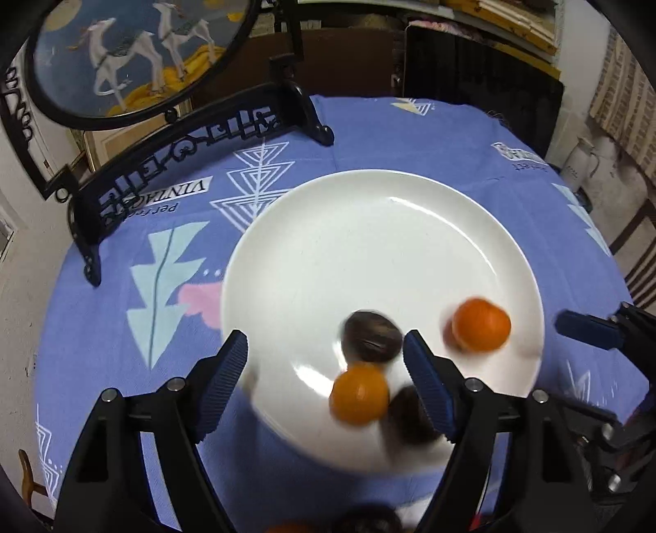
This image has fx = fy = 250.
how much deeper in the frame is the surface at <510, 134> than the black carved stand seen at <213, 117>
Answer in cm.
approximately 10.9 cm

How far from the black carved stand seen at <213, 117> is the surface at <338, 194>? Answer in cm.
approximately 20.9 cm

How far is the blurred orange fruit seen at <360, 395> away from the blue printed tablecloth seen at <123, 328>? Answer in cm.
approximately 22.9 cm

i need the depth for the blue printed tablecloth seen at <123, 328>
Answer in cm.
approximately 18.7 cm

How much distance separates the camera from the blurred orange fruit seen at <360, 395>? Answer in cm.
approximately 12.3 cm

